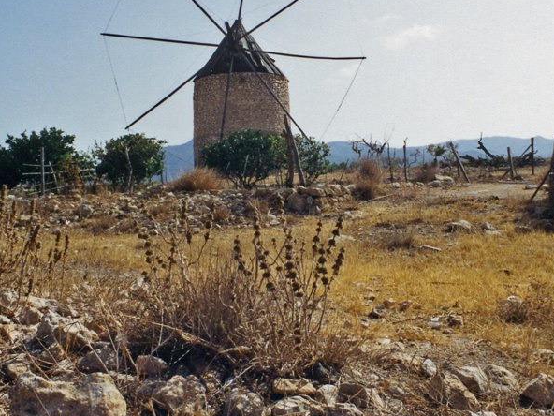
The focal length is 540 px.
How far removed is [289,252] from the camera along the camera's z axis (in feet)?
8.99

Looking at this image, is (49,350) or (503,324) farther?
(503,324)

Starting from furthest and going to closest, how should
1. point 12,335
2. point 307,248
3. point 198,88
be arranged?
point 198,88
point 307,248
point 12,335

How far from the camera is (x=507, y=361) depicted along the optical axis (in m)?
3.28

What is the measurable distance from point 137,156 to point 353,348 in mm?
16099

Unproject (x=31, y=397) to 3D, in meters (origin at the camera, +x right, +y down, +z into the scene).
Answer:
(-0.86, 0.66, 1.98)

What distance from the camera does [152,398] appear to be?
2.19 m

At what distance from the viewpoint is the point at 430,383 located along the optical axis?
260 cm

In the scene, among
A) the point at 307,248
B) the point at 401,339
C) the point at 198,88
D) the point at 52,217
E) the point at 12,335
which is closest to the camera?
the point at 12,335

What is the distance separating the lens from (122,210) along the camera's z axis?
1162 centimetres

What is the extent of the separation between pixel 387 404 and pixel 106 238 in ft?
25.5

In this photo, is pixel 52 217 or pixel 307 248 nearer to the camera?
pixel 307 248

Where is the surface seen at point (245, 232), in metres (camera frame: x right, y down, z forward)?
(-0.55, 0.44, 9.75)

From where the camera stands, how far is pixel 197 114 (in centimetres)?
2480

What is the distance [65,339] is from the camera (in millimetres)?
2594

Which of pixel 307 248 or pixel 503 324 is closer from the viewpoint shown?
pixel 503 324

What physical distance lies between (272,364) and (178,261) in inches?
30.9

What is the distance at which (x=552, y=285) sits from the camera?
16.8 ft

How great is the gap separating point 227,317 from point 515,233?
6755 mm

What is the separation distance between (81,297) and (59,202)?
30.4ft

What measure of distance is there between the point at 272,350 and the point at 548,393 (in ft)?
4.44

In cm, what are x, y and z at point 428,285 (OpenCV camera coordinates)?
(153, 78, 537)

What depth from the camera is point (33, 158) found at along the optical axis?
1869cm
